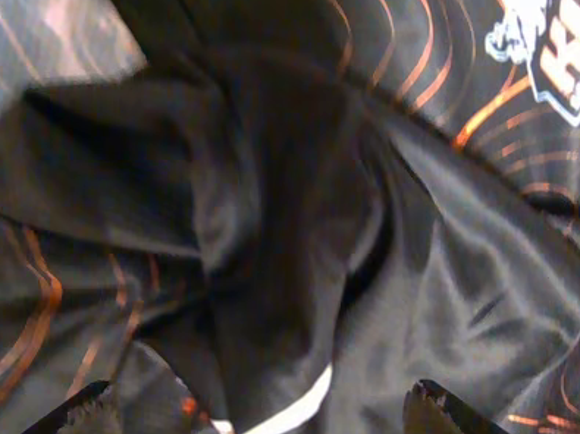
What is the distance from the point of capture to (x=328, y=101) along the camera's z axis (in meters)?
0.14

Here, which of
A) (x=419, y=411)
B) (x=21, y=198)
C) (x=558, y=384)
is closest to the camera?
(x=419, y=411)

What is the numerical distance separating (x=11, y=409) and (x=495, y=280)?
0.16 m

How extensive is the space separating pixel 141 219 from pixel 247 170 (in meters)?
0.03

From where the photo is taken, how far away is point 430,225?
0.511ft

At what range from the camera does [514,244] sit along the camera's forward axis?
164 millimetres

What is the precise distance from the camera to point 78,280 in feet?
0.41

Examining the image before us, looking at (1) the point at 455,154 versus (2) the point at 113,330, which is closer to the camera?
(2) the point at 113,330

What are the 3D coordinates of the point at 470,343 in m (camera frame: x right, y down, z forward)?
(0.062, 0.044, 0.166)

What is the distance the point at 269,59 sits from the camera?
0.14 m

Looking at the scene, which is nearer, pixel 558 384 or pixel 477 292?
pixel 477 292

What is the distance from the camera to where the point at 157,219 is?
0.13 meters

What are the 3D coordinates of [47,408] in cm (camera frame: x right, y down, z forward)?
(-7.2, 5.7, 13.4)

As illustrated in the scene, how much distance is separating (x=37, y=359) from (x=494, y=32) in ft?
0.58

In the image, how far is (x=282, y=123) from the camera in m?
0.14

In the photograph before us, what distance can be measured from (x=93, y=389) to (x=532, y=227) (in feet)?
0.49

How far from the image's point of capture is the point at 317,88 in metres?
0.14

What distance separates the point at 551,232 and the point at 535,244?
1.4 centimetres

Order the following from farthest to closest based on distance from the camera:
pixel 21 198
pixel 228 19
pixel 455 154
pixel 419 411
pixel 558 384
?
pixel 558 384 > pixel 455 154 > pixel 228 19 > pixel 21 198 > pixel 419 411

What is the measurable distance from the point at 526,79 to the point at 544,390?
12.9 cm

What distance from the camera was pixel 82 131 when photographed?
0.389ft

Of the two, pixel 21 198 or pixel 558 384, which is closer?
pixel 21 198

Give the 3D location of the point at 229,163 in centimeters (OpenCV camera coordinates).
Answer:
(-1.7, -1.4, 13.0)
